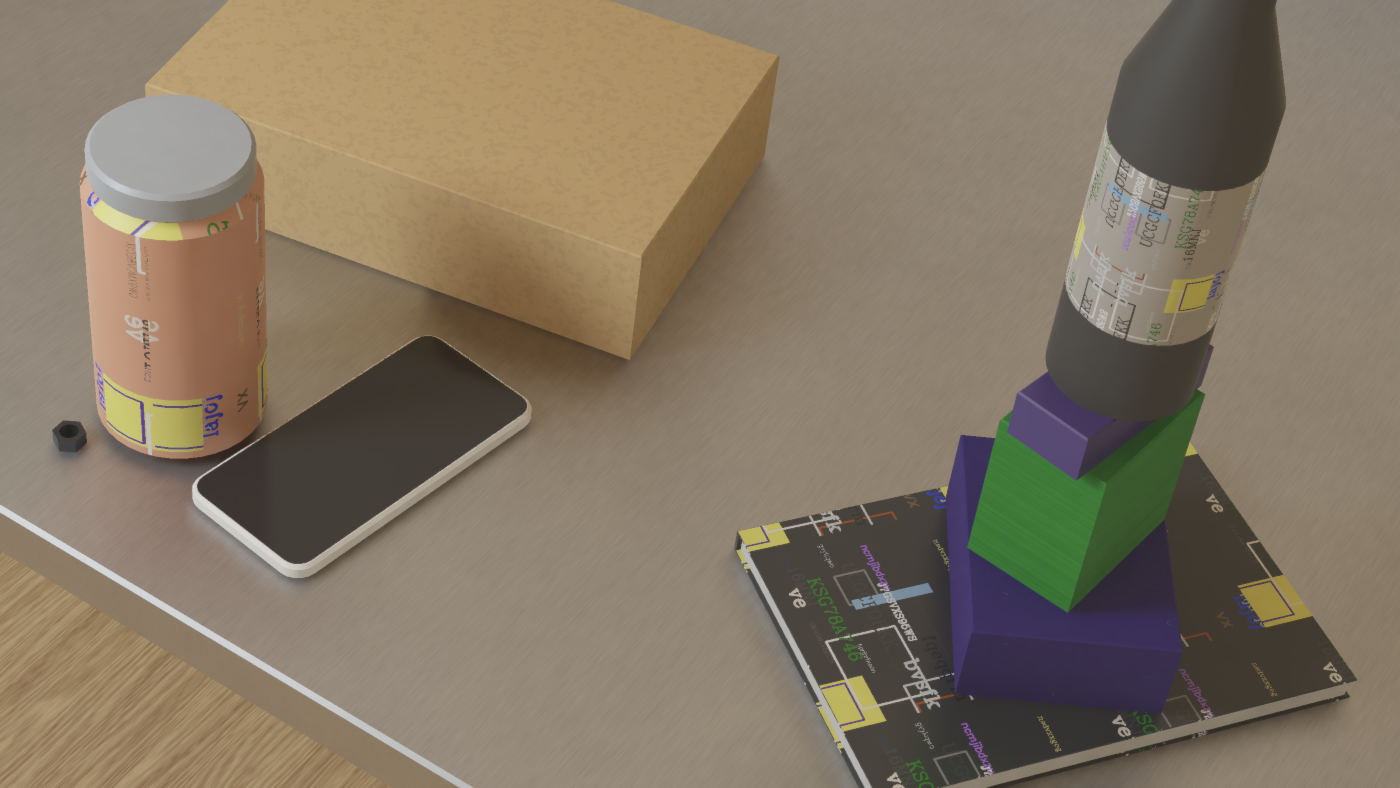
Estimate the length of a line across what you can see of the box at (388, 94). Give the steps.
Physical size ≈ 26.9 cm
Edges: (202, 28), (724, 215)
Apparent size = √((724 − 202)² + (215 − 28)²) = 554 px
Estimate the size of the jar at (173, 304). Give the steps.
Physical size ≈ 16.0 cm
Edges: (171, 95), (176, 457)
Apparent size = √((176 − 171)² + (457 − 95)²) = 362 px
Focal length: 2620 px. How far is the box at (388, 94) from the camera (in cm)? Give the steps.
Depth = focal length × physical size ÷ apparent size = 2620 × 26.9 ÷ 554 = 127.2 cm
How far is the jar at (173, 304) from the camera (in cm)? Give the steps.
Depth = focal length × physical size ÷ apparent size = 2620 × 16.0 ÷ 362 = 115.8 cm
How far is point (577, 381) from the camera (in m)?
1.21
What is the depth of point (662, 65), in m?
1.29
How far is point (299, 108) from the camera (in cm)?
123.3
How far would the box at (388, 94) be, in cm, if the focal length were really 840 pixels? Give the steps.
Depth = focal length × physical size ÷ apparent size = 840 × 26.9 ÷ 554 = 40.8 cm
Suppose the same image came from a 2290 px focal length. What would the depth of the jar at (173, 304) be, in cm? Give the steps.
Depth = focal length × physical size ÷ apparent size = 2290 × 16.0 ÷ 362 = 101.2 cm
